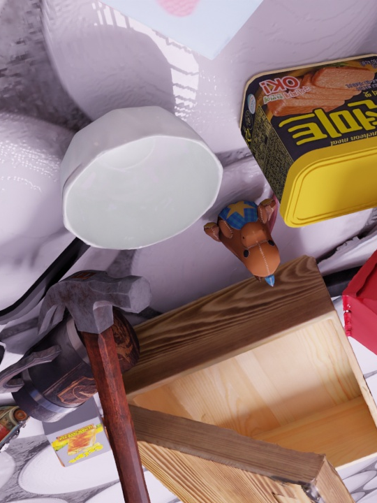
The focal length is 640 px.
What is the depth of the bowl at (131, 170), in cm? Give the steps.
Edge pixels: (60, 178), (222, 178)
True span ≈ 11.8 cm
Apparent span = 222 - 60 = 162 px
Distance = focal length · true span / apparent span = 640 · 11.8 / 162 = 46.6 cm
